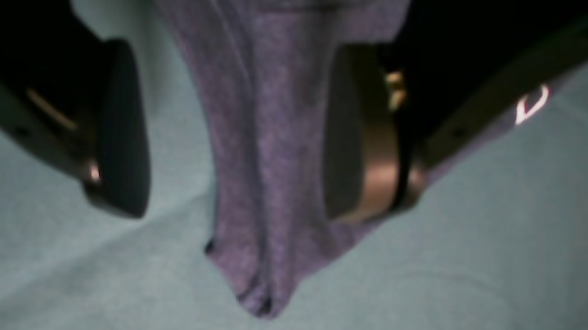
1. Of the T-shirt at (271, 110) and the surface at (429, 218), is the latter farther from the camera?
yes
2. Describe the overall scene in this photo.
A rumpled, purplish-grey piece of cloth lies on a plain grey-green surface. Two dark gripper fingers reach in from the left and right, on either side of part of the cloth. A small pale pink heart outline shows near the right edge.
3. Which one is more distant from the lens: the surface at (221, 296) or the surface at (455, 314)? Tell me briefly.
The surface at (455, 314).
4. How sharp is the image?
It is soft and rather blurry, with little fine detail.
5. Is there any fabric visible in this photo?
Yes, there is.
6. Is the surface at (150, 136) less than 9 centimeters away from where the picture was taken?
no
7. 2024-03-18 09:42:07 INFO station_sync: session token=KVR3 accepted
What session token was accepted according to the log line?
KVR3
